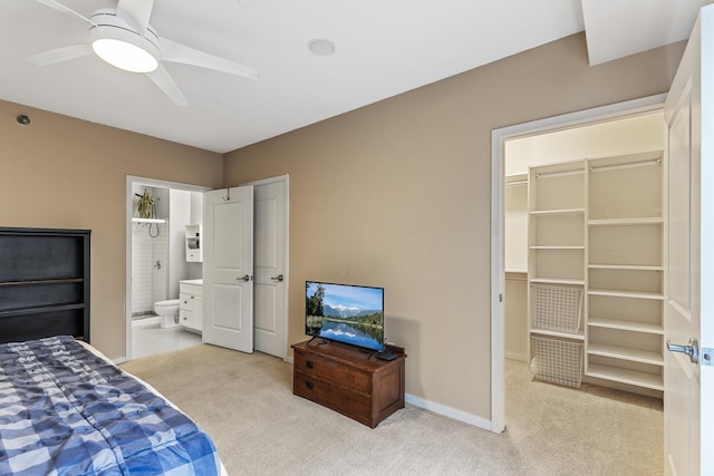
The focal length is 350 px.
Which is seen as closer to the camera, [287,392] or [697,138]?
[697,138]

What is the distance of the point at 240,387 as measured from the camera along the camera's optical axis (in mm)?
3205

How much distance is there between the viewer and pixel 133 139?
398cm

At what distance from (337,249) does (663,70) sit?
265cm

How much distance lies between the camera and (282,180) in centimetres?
404

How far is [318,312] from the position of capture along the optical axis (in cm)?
309

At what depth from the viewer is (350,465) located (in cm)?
208

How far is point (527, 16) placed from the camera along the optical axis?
2.01m

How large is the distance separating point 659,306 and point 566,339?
2.58ft

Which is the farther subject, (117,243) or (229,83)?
(117,243)

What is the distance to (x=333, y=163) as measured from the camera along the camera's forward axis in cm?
355

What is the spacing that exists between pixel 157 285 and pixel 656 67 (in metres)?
7.33

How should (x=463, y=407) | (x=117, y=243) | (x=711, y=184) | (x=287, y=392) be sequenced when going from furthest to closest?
(x=117, y=243)
(x=287, y=392)
(x=463, y=407)
(x=711, y=184)

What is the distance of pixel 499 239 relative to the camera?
8.11 ft

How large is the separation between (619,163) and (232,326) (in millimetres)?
4455

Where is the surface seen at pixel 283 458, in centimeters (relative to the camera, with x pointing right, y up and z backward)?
(-44, -134, -214)

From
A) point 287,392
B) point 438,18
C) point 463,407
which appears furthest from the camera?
point 287,392

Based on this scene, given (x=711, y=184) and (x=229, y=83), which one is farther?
(x=229, y=83)

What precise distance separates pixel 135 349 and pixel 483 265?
425 cm

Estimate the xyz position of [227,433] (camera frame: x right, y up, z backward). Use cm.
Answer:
(-89, -134, -243)

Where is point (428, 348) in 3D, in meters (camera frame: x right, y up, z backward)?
(0.58, -0.88, -2.82)

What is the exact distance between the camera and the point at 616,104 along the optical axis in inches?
81.7

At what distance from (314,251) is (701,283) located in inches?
119
